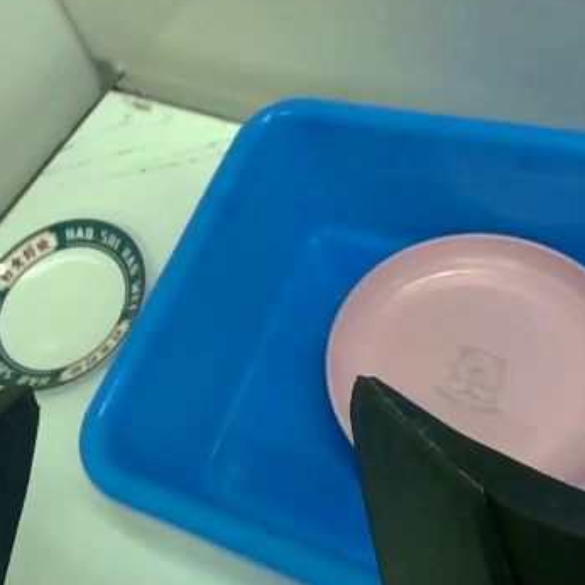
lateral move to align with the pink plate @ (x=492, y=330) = 20 cm right.
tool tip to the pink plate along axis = 21 cm.
